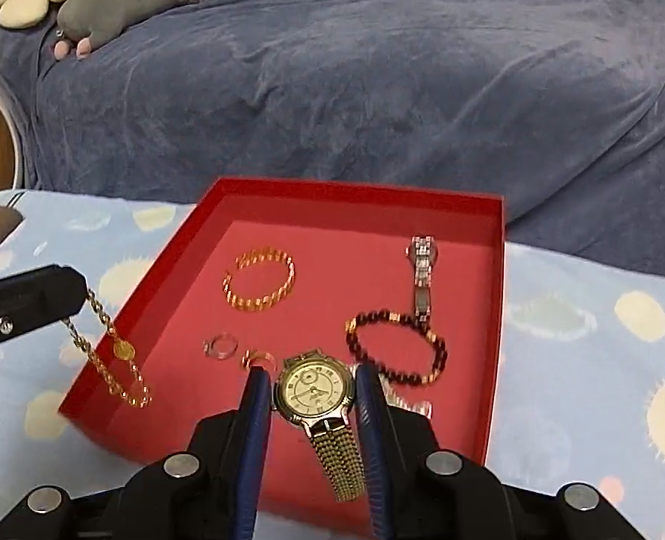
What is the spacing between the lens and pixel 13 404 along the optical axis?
294 mm

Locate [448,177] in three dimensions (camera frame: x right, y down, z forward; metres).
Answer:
(0.197, -0.156, 0.749)

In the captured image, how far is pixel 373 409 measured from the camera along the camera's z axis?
0.101 m

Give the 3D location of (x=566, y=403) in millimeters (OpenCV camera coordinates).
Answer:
(149, 85, 256)

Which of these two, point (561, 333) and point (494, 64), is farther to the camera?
point (494, 64)

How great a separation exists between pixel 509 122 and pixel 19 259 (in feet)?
2.335

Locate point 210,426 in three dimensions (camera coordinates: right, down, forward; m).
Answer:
(-0.027, 0.034, 0.094)

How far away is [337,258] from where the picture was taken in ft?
1.215

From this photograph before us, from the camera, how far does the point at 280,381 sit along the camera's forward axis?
12.3cm

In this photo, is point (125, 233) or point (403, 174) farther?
point (403, 174)

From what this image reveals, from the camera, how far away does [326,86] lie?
0.749 m

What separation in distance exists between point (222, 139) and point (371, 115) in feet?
1.031

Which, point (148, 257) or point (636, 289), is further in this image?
point (148, 257)

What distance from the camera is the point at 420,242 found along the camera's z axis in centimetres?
35.8

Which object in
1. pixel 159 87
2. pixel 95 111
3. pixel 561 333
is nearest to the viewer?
pixel 561 333

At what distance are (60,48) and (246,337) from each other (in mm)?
1121

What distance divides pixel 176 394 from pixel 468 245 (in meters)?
0.249

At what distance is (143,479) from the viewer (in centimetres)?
7.2

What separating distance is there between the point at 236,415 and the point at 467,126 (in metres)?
0.698

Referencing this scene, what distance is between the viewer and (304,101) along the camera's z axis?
0.775 metres

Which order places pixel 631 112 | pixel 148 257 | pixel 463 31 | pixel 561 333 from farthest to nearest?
pixel 463 31 > pixel 631 112 > pixel 148 257 > pixel 561 333

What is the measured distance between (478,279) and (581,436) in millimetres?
141

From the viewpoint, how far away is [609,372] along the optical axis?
0.871 ft
